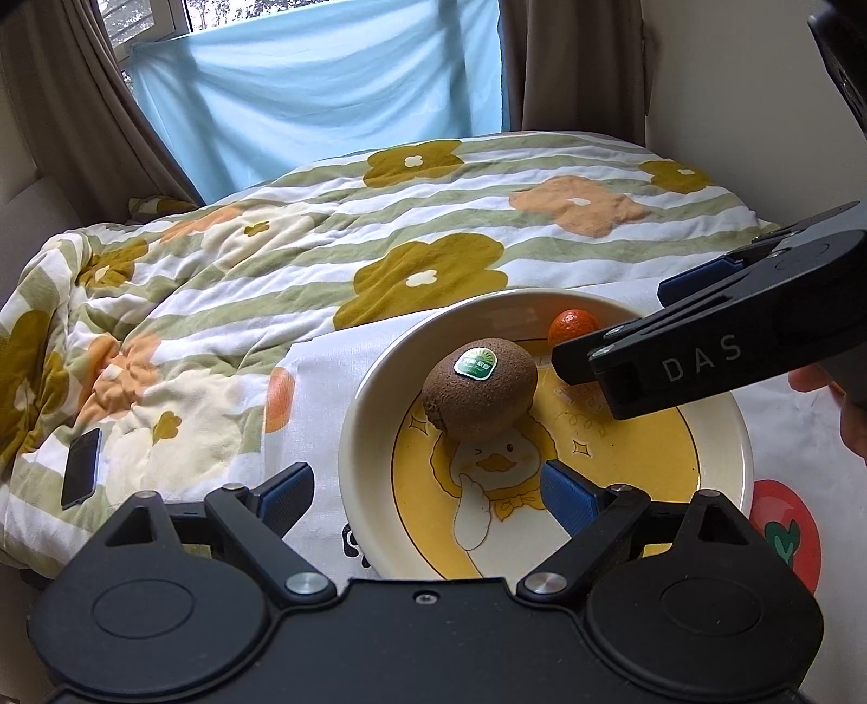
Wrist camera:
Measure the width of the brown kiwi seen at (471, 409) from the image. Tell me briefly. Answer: I'd estimate 2.3 in.
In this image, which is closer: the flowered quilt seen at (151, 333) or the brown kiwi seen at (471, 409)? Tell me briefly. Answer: It's the brown kiwi.
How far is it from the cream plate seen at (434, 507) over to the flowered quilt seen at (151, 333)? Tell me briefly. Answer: ~28.4 in
